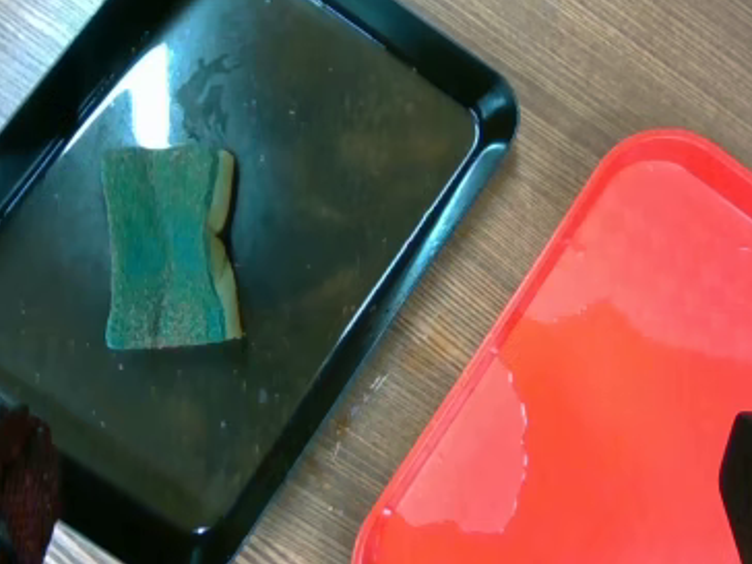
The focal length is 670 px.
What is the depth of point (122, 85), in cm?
33.0
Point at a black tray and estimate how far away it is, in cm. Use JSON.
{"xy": [362, 118], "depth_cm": 34.4}
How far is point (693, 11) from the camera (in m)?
0.378
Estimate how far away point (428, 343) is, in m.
0.341
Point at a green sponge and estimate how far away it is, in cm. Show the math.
Location: (166, 184)
Edges: (166, 150), (174, 346)
Apparent span = √((174 - 166)² + (346 - 150)²) = 196 px
Real span ≈ 8.8 cm
Distance from the camera = focal length × real span / apparent span = 670 × 8.8 / 196 = 30.1 cm
